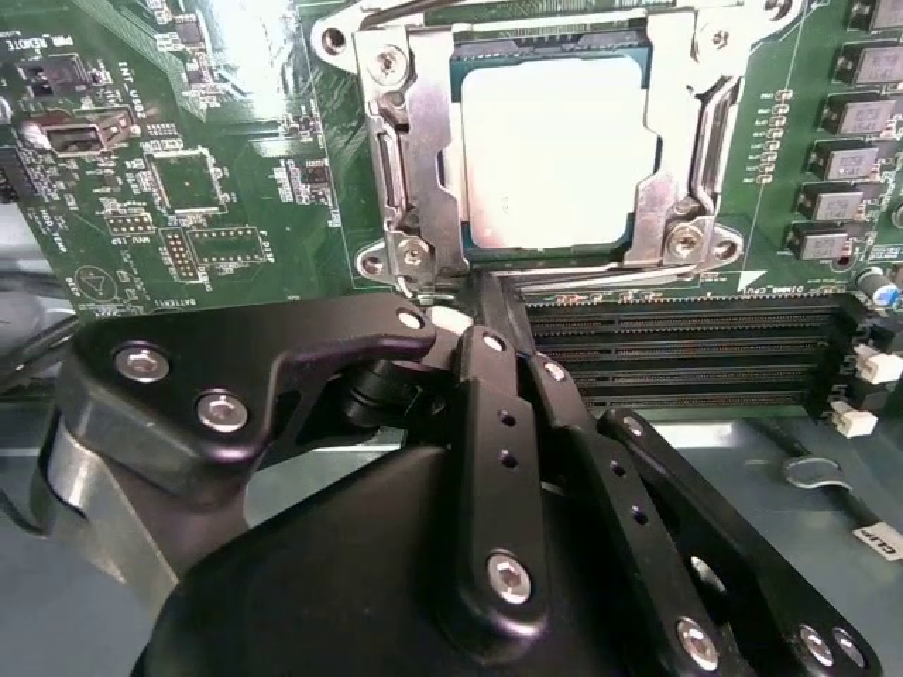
the cpu width across: 4 centimetres
the metal-framed socket range from camera: 14 centimetres
the cpu distance from viewpoint: 13 centimetres
